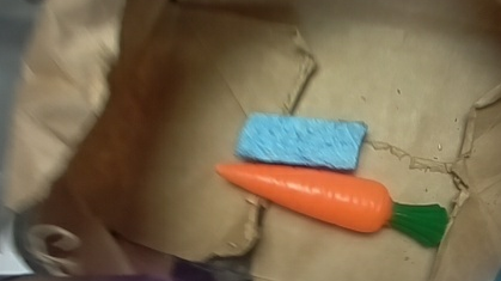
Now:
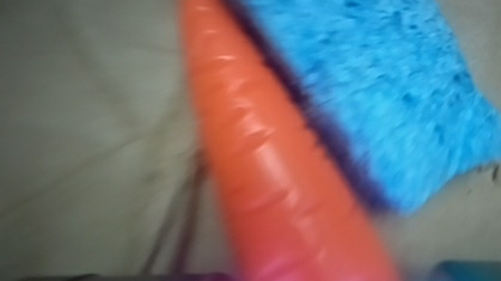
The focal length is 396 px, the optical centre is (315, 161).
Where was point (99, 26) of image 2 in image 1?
[248, 108]
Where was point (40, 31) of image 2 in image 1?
[229, 111]
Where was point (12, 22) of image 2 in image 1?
[219, 108]
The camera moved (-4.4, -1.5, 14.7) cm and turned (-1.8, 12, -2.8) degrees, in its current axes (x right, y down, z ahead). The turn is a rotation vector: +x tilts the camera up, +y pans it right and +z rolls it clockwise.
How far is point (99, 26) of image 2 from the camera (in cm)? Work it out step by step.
Same point in image 1: (248, 108)
Lens distortion: too large to triangulate
Estimated depth ~ 7.6 cm
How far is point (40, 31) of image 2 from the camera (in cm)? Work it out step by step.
Same point in image 1: (229, 111)
Lens distortion: too large to triangulate
Estimated depth ~ 7.5 cm
